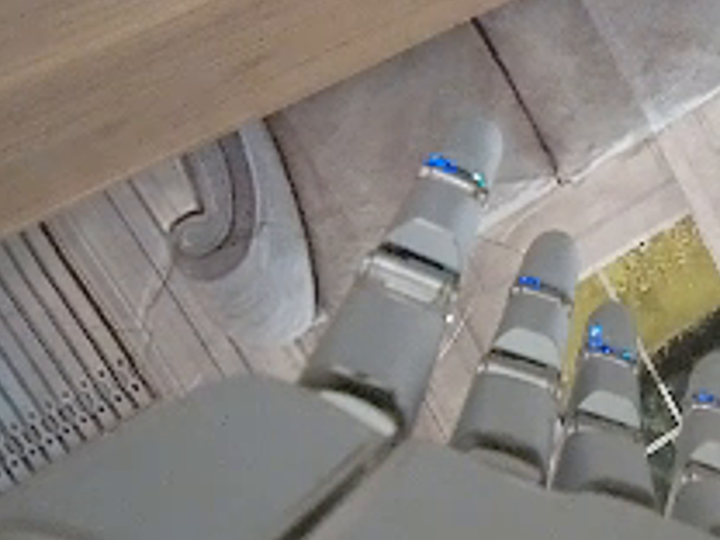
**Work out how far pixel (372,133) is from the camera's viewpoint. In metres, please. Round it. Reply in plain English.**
Pixel (372,133) appears at a camera distance of 0.58 meters.

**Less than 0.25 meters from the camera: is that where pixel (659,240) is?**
No

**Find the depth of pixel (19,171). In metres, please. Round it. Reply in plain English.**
The camera depth at pixel (19,171) is 0.51 meters.

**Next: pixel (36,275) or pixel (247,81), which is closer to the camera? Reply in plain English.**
When pixel (36,275) and pixel (247,81) are compared by distance to the camera, the closer is pixel (247,81).

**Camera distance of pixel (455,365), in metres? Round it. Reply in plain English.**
Looking through the camera, pixel (455,365) is about 0.56 meters away.

